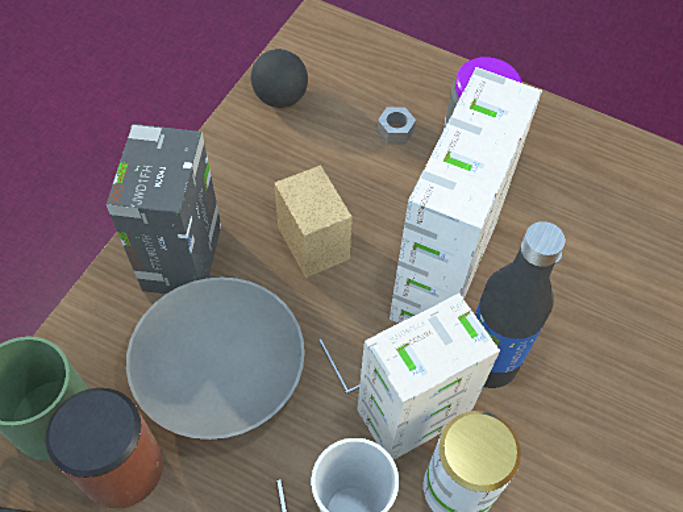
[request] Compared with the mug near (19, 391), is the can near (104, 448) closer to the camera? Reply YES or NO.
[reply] YES
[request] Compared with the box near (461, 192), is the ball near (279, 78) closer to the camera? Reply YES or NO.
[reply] NO
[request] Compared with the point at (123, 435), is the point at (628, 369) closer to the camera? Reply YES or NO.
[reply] NO
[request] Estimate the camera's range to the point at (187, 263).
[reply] Around 29.9 inches.
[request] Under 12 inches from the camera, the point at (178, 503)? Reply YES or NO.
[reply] NO
